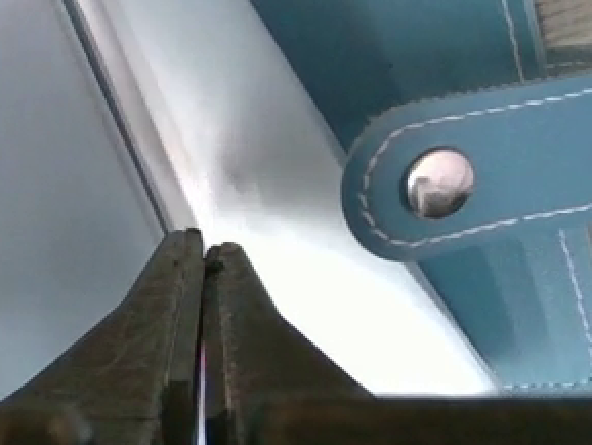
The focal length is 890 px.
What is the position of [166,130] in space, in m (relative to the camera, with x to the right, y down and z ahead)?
(-0.021, -0.015, 0.139)

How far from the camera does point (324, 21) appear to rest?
0.438 ft

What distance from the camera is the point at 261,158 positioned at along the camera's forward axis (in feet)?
0.459

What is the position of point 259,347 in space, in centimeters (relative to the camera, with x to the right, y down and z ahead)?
(-0.4, 1.3, 9.7)

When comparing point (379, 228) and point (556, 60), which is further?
point (556, 60)

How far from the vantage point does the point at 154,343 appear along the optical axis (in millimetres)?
97

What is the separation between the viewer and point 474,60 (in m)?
0.133

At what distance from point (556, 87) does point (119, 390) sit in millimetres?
67

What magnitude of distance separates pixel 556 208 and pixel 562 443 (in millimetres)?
88

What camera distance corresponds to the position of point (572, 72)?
0.116 meters

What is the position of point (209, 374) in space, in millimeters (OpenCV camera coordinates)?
(-9, 16, 93)

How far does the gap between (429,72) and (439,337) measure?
4.5cm

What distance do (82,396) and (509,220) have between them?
0.061 m

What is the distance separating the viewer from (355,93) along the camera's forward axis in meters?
0.136

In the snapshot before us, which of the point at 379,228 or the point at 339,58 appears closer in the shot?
the point at 379,228

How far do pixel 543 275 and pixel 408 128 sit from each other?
0.057 meters

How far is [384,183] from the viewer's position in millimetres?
109

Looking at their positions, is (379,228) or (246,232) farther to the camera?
(246,232)

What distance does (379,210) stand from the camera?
0.110m

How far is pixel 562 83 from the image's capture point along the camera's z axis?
114mm
